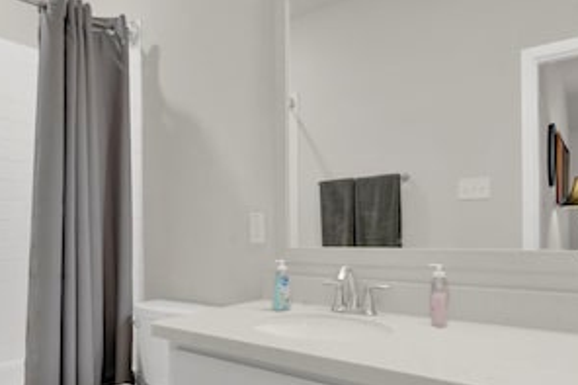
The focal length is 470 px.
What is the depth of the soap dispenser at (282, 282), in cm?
154.9
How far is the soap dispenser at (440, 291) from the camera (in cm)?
128.4
